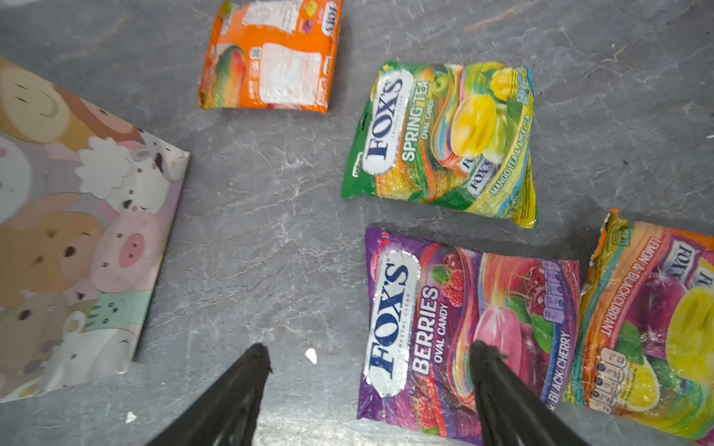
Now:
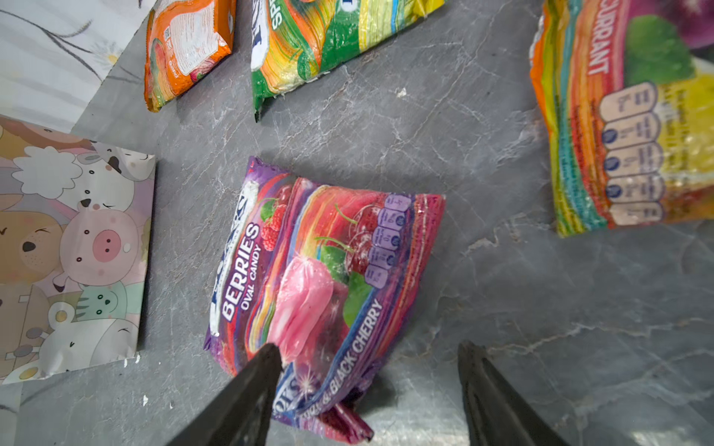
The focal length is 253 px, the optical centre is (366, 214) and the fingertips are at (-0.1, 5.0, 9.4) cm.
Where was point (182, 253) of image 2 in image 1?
[216, 278]
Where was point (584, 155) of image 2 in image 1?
[586, 368]
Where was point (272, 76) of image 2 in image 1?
[385, 188]
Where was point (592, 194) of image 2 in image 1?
[584, 389]
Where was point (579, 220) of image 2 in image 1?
[574, 398]
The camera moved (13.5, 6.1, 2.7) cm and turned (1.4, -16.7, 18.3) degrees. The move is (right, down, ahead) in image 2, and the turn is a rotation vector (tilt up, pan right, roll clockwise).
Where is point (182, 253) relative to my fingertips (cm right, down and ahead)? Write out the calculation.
Same point in image 1: (216, 278)
Lens distortion: small
Corrected for the turn = (216, 278) rotated by (-1.4, 16.7, -18.3) degrees = (326, 306)
Shift in x = 326 - 182 = 144 px
Pixels from centre = 326 - 366 = -40 px
Depth = (focal length × move right - pixels from centre × move ahead) / shift = (253 × 13.5 - (-40) × 2.7) / 144 = (3415.5 - (-108)) / 144 = 3523.5 / 144 = 24.5 cm
Right of the camera ≈ -18.0 cm
Down from the camera ≈ 3.6 cm
From the fingertips = (right, down, depth) - fingertips = (-18.0, 3.6, 24.5) - (-0.1, 5.0, 9.4) = (-17.9, -1.4, 15.1) cm
Between the fingers? no
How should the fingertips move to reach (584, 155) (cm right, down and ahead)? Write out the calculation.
Same point in image 1: (586, 368)
Lens distortion: small
Corrected for the turn = (586, 368) rotated by (-1.4, 16.7, -18.3) degrees = (840, 321)
Shift in x = 840 - 584 = 256 px
Pixels from centre = 840 - 366 = 474 px
Depth = (focal length × move right - pixels from centre × move ahead) / shift = (253 × 13.5 - 474 × 2.7) / 256 = (3415.5 - 1279.8) / 256 = 2135.7 / 256 = 8.3 cm
Right of the camera = (x - centre x) × depth / focal length = (584 - 366) × 8.3 / 253 = 7.2 cm
Down from the camera = (y - centre y) × depth / focal length = (155 - 214) × 8.3 / 253 = -1.9 cm
From the fingertips = (right, down, depth) - fingertips = (7.2, -1.9, 8.3) - (-0.1, 5.0, 9.4) = (7.3, -6.9, -1.1) cm
Between the fingers? no
